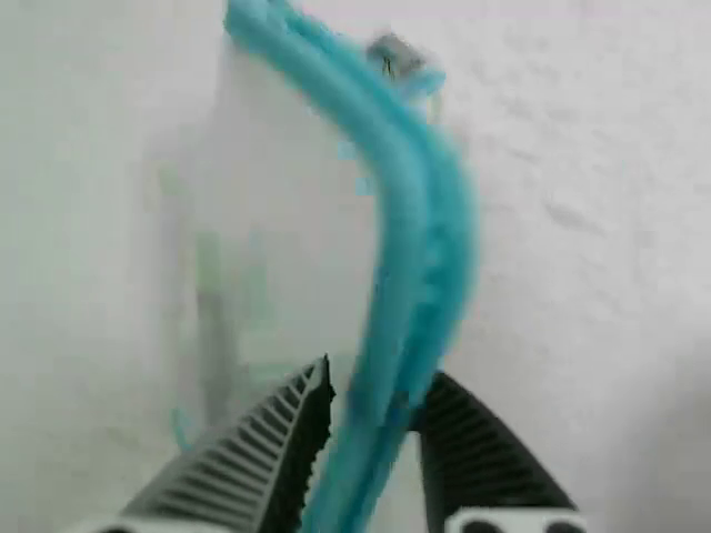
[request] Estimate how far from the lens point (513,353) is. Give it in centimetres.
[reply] approx. 26.1 centimetres
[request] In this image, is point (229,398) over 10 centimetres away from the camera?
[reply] yes
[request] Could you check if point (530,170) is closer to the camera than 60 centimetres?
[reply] yes
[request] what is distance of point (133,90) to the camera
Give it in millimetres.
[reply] approx. 281 millimetres
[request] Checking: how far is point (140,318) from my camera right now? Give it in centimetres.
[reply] approx. 27.0 centimetres
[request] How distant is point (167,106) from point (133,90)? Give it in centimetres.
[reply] approx. 2.2 centimetres
